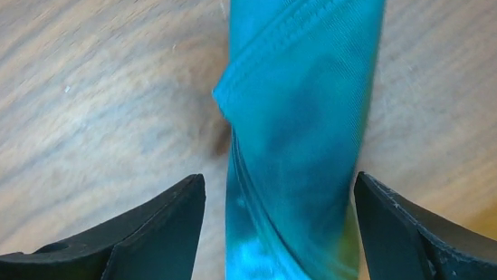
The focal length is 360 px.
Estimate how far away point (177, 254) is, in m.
0.112
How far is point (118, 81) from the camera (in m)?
0.147
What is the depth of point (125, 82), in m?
0.147
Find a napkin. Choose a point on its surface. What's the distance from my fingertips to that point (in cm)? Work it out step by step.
Where the fingertips would meet: at (279, 181), depth ~ 14.9 cm
Napkin: at (302, 115), depth ~ 13.4 cm
Forward = object depth - fingertip depth = 13.4 - 14.9 = -1.5 cm
Right of the fingertips ~ 0.9 cm
Down from the fingertips ~ -2.7 cm
Total distance = sqrt(forward**2 + right**2 + down**2) = sqrt((-1.5)**2 + 0.9**2 + (-2.7)**2) = 3.2 cm
